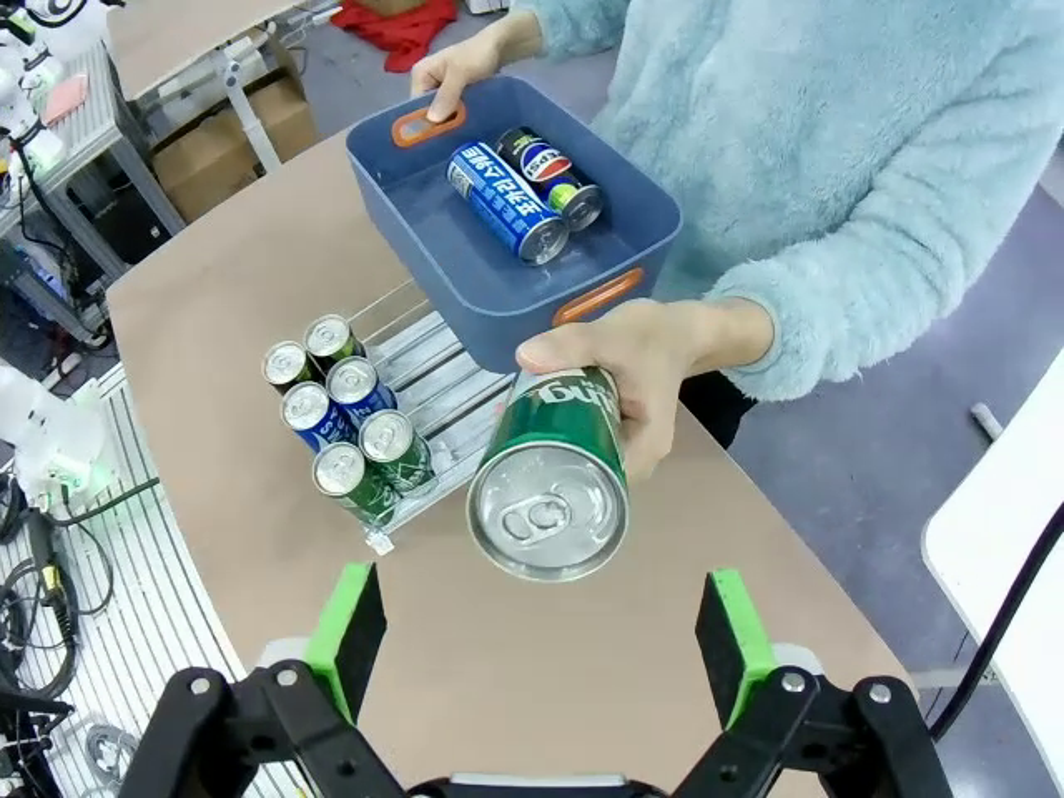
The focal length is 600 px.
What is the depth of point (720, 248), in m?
0.56
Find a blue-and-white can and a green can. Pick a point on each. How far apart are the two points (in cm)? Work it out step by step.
Blue-and-white can: at (496, 192), depth ≈ 49.3 cm
Green can: at (344, 477), depth ≈ 52.7 cm
Difference across the image ≈ 28.7 cm
Depth difference = 52.7 − 49.3 = 3.4 cm
Straight-line distance = √(difference across the image² + depth difference²) = √(28.7² + 3.4²) = 28.9 cm
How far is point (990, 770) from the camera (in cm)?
110.9
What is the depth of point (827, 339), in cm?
37.4
